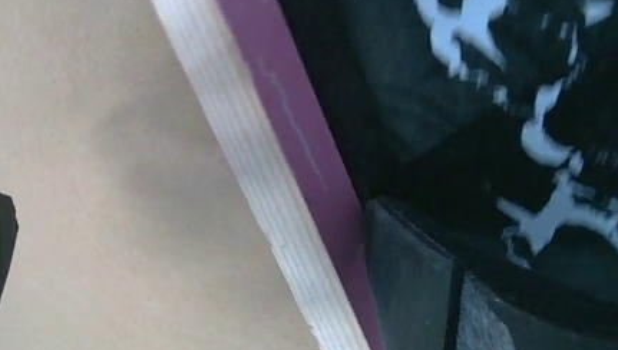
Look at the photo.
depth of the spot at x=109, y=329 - 24 centimetres
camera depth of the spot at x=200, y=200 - 17 centimetres
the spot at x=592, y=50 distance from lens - 11 centimetres
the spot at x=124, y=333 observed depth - 24 centimetres
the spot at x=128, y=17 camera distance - 14 centimetres
